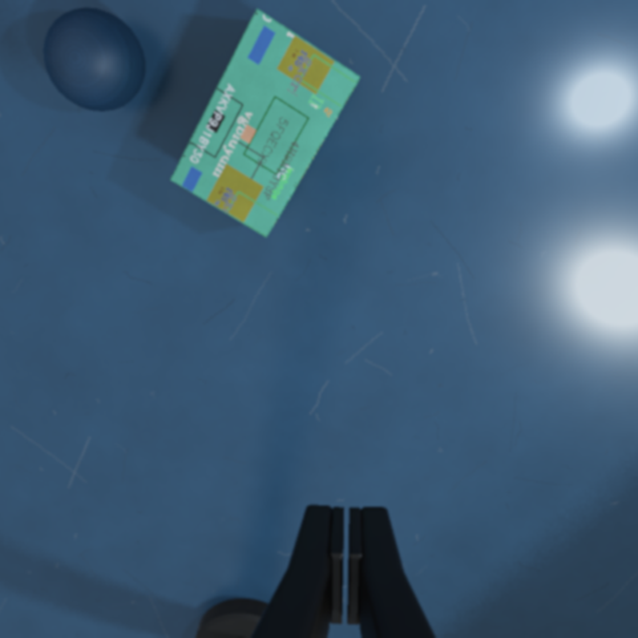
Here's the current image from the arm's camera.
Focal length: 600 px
Per the wrist feed, pointing the jaws at the box at <263, 124> needs a move up.
For the TCP to aim directly at the ball at <95, 59>, the required in-plane correction is 14.3 centimetres to the left and 11.5 centimetres up.
Seen from the camera, the ball at <95, 59> lies at a depth of 33.0 centimetres.
